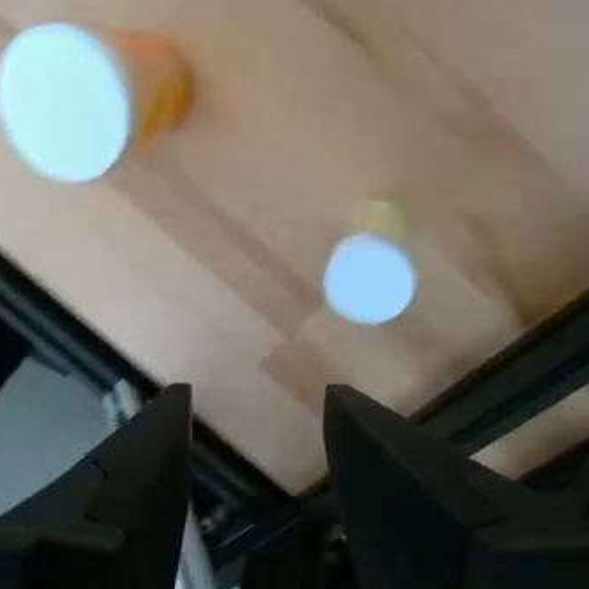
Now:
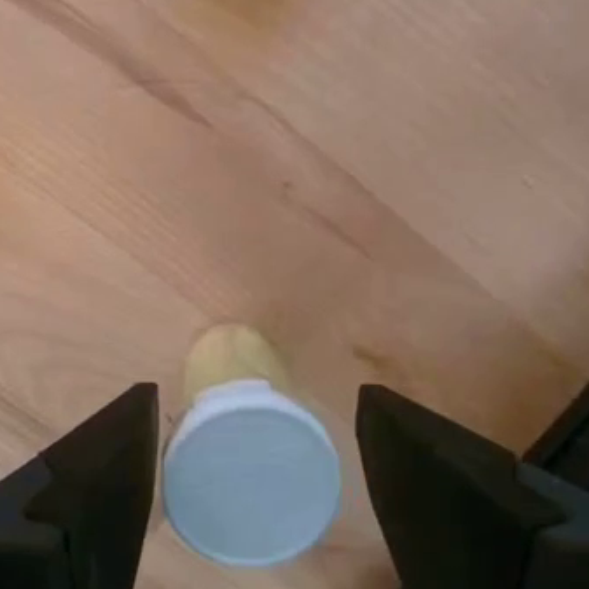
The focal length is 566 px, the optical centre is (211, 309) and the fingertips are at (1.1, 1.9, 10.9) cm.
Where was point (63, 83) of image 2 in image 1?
[285, 22]
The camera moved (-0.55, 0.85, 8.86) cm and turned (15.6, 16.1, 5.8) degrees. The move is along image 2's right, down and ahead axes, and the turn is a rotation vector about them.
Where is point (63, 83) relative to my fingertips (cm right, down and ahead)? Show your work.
Same point in image 1: (285, 22)
Lens distortion: small
With the camera's turn undone = (285, 22) rotated by (-15.6, -16.1, -5.8) degrees = (105, 197)
Parallax in y = 197 - 83 = 114 px
Pixels from centre = 197 - 309 = -112 px
Depth = (focal length · move down - pixels from centre · move ahead) / parallax = (566 · 0.85 - (-112) · 8.86) / 114 = (481.1 - (-992.32)) / 114 = 1473.42 / 114 = 12.9 cm
Right of the camera = (x - centre x) · depth / focal length = (63 - 211) · 12.9 / 566 = -3.4 cm
Down from the camera = (y - centre y) · depth / focal length = (83 - 309) · 12.9 / 566 = -5.2 cm
Offset = (right, down, depth) - fingertips = (-3.4, -5.2, 12.9) - (1.1, 1.9, 10.9) = (-4.5, -7.1, 2.0) cm
Is that point where the fingertips would close? no
